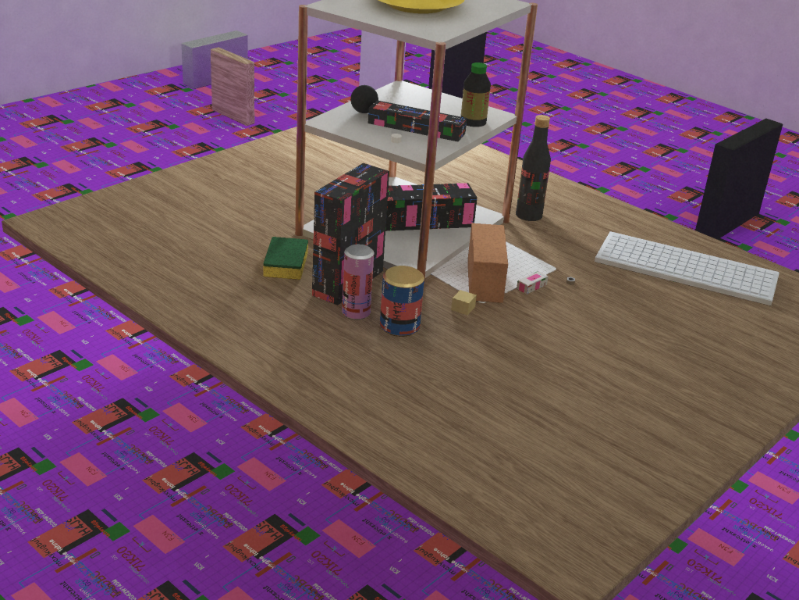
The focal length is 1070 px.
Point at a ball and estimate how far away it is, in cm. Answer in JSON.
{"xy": [363, 98], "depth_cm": 213.8}
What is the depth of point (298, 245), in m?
2.134
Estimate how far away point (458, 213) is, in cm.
225.8
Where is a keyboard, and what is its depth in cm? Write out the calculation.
Pixel: (689, 268)
Endpoints: (602, 245), (774, 288)
Apparent size = √((774 − 602)² + (288 − 245)²) = 177 px
Real size ≈ 35.4 cm
Depth = focal length × real size / apparent size = 1070 × 35.4 / 177 = 214.0 cm
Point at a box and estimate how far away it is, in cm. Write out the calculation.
Pixel: (532, 282)
Endpoints: (517, 289), (546, 275)
Apparent size = √((546 − 517)² + (289 − 275)²) = 32 px
Real size ≈ 6.6 cm
Depth = focal length × real size / apparent size = 1070 × 6.6 / 32 = 220.7 cm
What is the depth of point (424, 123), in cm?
208.8
